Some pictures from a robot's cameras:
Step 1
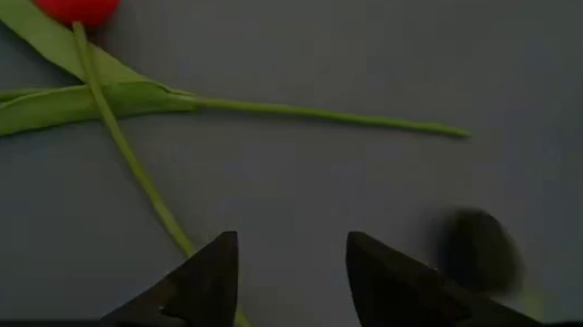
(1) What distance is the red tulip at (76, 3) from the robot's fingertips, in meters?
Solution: Roughly 0.136 metres
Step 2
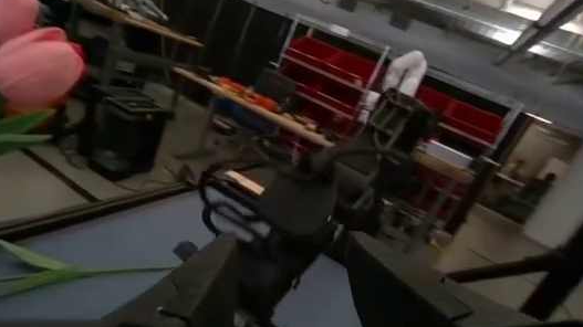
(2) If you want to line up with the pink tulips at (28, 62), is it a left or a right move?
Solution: Left
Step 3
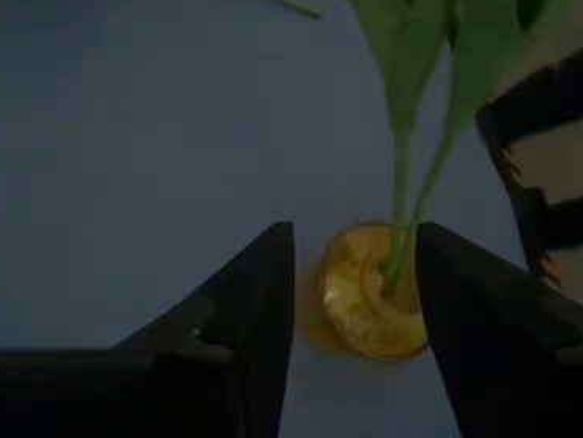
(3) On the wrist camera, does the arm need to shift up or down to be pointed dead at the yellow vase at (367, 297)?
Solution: Down
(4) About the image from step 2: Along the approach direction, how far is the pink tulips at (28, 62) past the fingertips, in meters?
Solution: Roughly 0.107 metres
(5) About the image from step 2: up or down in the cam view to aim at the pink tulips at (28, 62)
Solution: Up
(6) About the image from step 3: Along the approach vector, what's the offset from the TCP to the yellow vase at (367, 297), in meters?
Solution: Roughly 0.120 metres
